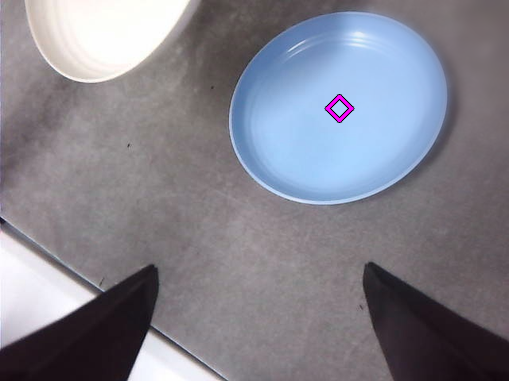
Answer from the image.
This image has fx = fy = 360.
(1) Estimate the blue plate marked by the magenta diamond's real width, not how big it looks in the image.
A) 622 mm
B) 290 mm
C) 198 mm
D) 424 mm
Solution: C)
